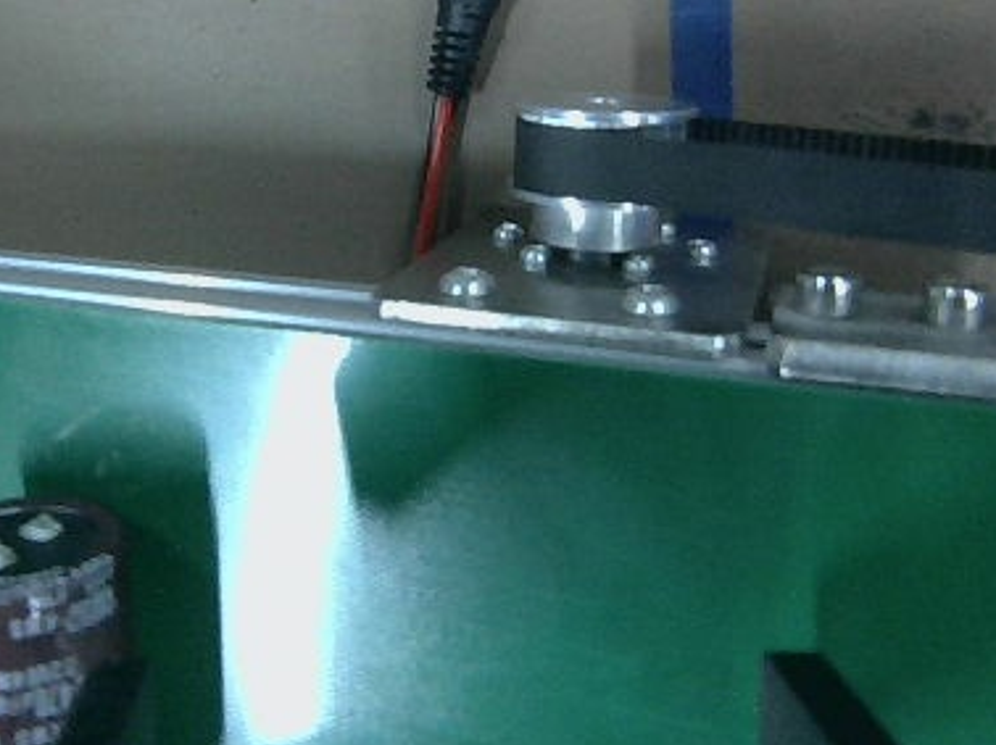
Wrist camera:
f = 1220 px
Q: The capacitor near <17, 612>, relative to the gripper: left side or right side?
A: Left, as far as I can tell.
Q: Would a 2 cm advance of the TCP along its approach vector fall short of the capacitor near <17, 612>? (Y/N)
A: N
